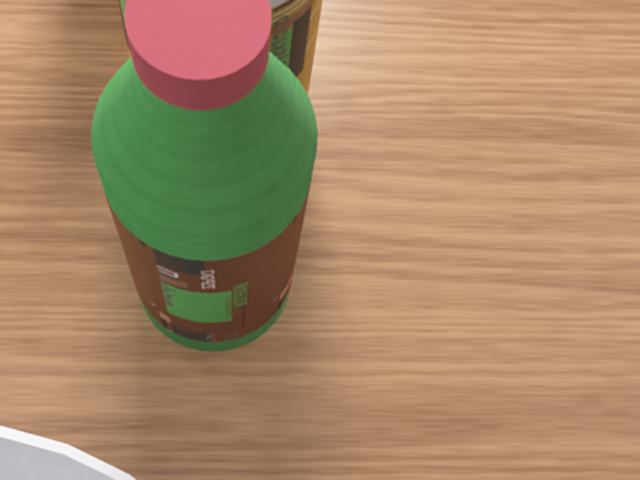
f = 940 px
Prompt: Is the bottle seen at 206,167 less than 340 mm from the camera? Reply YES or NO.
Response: YES

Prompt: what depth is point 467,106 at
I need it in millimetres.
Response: approx. 392 mm

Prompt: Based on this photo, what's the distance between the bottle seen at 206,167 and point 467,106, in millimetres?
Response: approx. 201 mm

